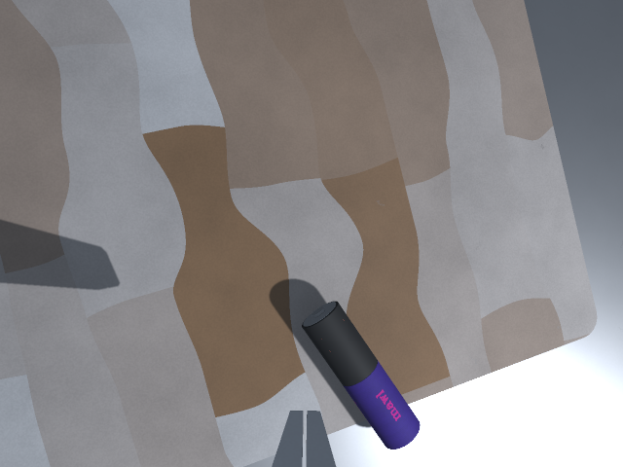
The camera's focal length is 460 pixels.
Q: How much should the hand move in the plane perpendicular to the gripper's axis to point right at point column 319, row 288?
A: To aim the arm at point column 319, row 288, jog it 0.006 metres to the right and 0.005 metres up.
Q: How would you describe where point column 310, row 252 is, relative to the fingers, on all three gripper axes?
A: I can touch point column 310, row 252 with my fingertips by moving 0.001 metres to the right, 0.020 metres up and 0.078 metres forward.
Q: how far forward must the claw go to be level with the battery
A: The fingertips would come level with the battery after a forward move of 0.046 metres.
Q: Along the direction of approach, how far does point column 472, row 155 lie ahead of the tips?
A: Measured along the approach axis, the fingertips are short of point column 472, row 155 by 0.114 metres.
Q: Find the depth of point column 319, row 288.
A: Looking through the camera, point column 319, row 288 is about 0.203 metres away.
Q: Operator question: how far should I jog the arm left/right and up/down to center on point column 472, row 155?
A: To center point column 472, row 155 on the tool axis, the gripper moves 0.079 metres to the right and 0.055 metres up.
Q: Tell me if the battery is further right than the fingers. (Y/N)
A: Y
